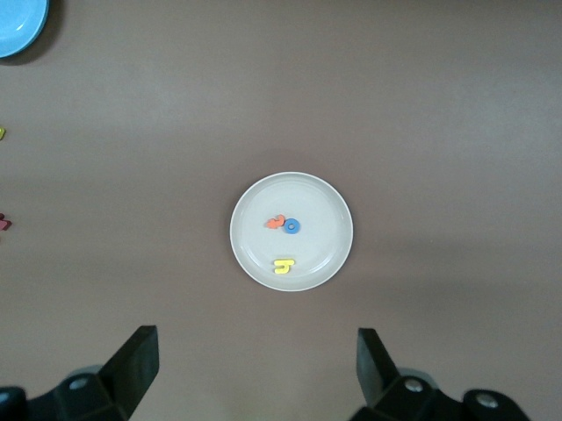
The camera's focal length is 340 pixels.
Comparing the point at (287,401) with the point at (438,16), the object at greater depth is the point at (287,401).
